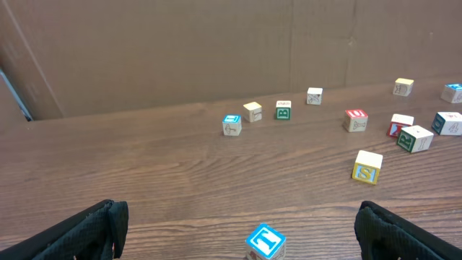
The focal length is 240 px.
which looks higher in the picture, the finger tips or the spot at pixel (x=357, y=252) In the picture, the finger tips appear higher than the spot at pixel (x=357, y=252).
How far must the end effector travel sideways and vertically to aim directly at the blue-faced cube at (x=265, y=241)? 1.3in to the right and 5.0in down in the gripper's frame.
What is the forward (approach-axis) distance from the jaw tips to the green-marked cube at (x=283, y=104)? 15.7in.
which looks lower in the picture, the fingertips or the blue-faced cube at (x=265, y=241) In the picture, the blue-faced cube at (x=265, y=241) appears lower than the fingertips.
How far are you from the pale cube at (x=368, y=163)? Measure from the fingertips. approx 11.2in
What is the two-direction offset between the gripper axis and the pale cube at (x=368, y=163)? The alignment correction needed for the pale cube at (x=368, y=163) in the end effector's frame is 7.2in to the right and 4.1in down.
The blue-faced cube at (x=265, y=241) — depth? Depth: 9.0in.
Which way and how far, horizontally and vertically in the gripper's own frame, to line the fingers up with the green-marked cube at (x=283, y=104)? Aligning the claw with the green-marked cube at (x=283, y=104) in the tool frame takes 4.2in to the right and 3.8in down.
